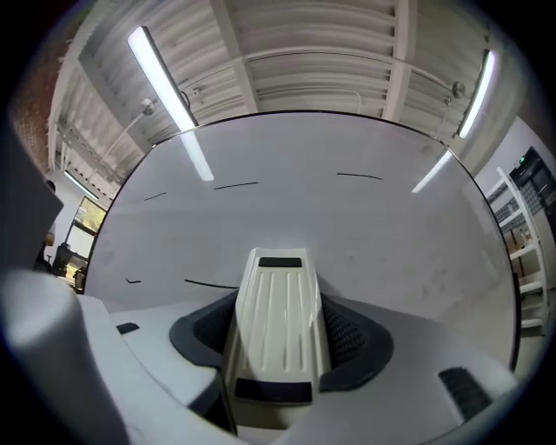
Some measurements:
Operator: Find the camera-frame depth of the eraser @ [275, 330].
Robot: Somewhere near 6.2 cm.
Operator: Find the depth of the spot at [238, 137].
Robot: Somewhere near 26.6 cm.
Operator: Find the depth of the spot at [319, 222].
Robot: Somewhere near 14.2 cm.
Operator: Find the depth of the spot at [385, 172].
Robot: Somewhere near 17.5 cm.
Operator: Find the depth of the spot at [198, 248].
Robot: Somewhere near 14.0 cm.
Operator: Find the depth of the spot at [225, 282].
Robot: Somewhere near 11.9 cm.
